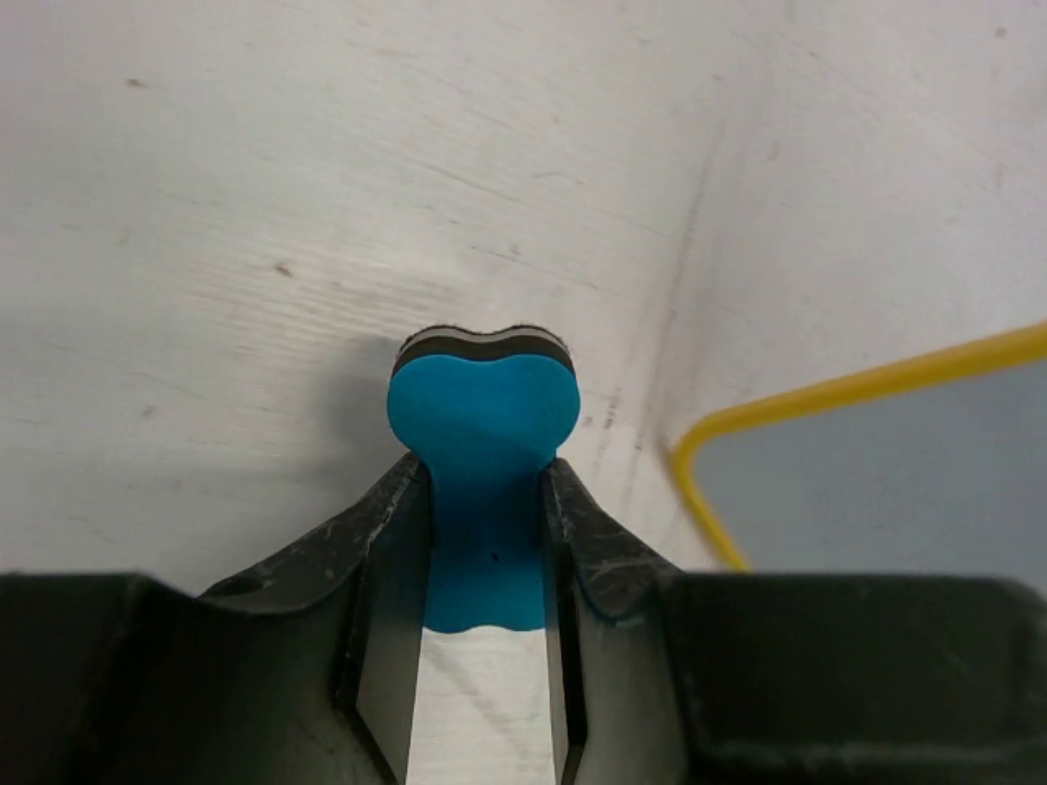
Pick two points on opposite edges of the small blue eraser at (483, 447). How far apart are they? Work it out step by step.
Actual size ≈ 6.6 cm
Edge pixels: (483, 334), (483, 625)
Size in pixels = 625 − 334 = 291 px
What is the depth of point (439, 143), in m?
0.17
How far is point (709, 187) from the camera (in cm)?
20.9
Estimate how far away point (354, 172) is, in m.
0.16
